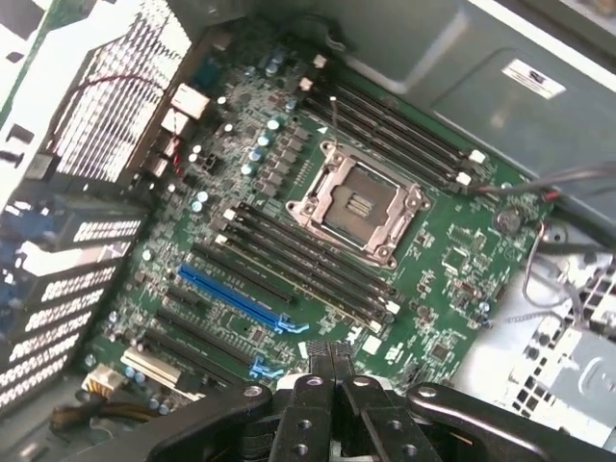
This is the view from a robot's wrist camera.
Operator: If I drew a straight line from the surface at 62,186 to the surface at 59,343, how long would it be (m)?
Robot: I'd say 0.129 meters.
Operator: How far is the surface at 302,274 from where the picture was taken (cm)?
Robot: Depth: 31.5 centimeters.
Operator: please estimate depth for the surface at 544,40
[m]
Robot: It's 0.163 meters away.
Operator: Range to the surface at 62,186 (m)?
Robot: Looks like 0.213 meters.
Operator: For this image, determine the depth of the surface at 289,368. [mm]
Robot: I'd say 319 millimeters.
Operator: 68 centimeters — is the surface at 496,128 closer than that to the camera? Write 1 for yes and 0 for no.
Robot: 1
